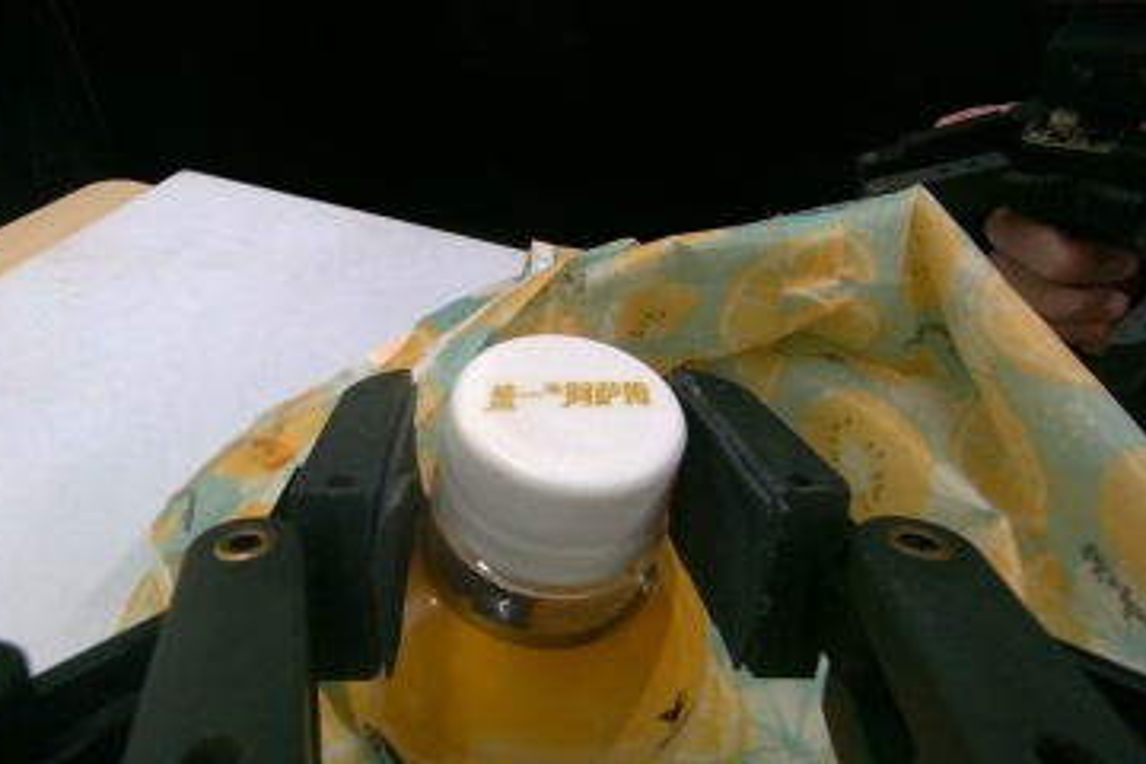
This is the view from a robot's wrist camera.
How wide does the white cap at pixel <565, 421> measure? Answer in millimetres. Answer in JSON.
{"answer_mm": 23}
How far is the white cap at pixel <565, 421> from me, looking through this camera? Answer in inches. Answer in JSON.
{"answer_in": 3}
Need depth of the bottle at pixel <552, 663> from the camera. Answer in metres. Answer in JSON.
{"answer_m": 0.08}
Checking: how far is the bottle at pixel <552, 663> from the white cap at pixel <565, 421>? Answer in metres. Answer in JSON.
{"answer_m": 0.03}
